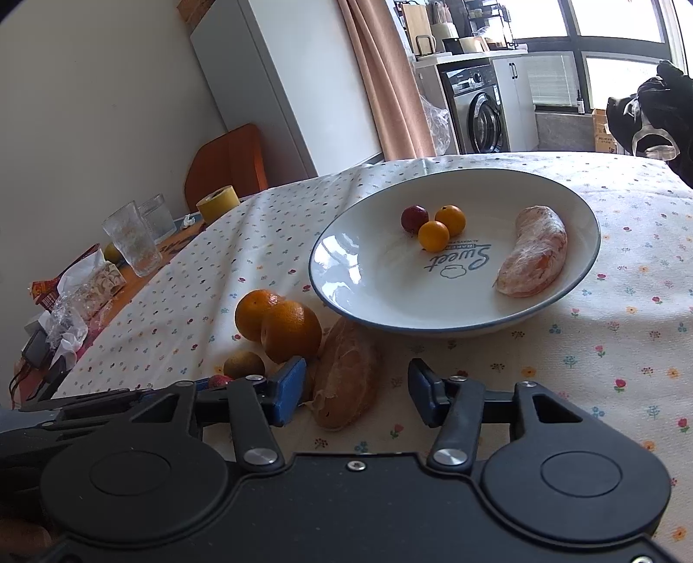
[INFO] closest between the surface at <153, 324> and the surface at <331, 79>: The surface at <153, 324>.
[INFO] additional distance the surface at <565, 147> beyond the surface at <280, 474>: 79.3 inches.
[INFO] closer to viewer the surface at <522, 390> vs the surface at <206, 74>: The surface at <522, 390>.
[INFO] the surface at <178, 212> observed depth: 49.1 inches.
[INFO] straight-line distance the surface at <565, 147> to the surface at <331, 79>: 84.6 inches.
